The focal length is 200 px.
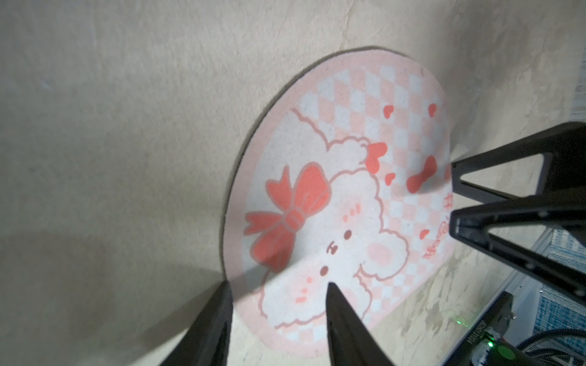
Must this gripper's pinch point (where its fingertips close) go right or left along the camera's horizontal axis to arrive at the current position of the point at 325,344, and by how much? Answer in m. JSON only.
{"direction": "right", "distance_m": 0.025}

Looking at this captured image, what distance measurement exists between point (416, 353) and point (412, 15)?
26.6 centimetres

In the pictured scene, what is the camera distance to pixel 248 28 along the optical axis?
7.7cm

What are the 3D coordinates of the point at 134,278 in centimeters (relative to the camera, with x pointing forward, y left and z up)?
(7.6, 5.6, -3.5)

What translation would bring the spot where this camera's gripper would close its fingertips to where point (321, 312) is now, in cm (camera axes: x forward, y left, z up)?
(3.1, -2.1, -2.6)

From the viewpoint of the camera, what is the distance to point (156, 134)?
7.1 cm

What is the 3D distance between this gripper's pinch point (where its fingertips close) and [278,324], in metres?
0.030

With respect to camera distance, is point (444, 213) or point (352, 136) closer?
point (352, 136)

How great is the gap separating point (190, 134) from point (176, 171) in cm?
1.4

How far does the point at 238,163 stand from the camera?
0.085 m

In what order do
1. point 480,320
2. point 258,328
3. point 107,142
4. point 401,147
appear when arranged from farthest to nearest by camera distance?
point 480,320, point 401,147, point 258,328, point 107,142

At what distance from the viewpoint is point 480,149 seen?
183 millimetres

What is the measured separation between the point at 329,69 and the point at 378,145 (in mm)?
51

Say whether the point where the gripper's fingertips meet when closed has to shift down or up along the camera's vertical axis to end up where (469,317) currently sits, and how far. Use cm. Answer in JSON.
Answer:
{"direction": "down", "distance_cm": 11.0}

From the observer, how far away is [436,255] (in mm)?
180

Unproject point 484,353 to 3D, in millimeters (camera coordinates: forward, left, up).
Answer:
(256, -248, -205)

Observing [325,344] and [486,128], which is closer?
[325,344]

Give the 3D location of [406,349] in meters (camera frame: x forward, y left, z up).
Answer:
(0.189, -0.111, -0.147)

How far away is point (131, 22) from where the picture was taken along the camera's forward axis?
0.062 metres

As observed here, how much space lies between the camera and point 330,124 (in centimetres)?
10.3

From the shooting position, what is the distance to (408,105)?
12.6 centimetres

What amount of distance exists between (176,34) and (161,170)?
0.043 metres

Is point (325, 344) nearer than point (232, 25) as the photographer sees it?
No

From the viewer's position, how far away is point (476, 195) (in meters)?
0.164

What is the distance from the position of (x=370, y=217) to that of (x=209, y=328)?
10.2 cm

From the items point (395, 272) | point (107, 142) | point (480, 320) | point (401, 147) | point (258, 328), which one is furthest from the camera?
point (480, 320)
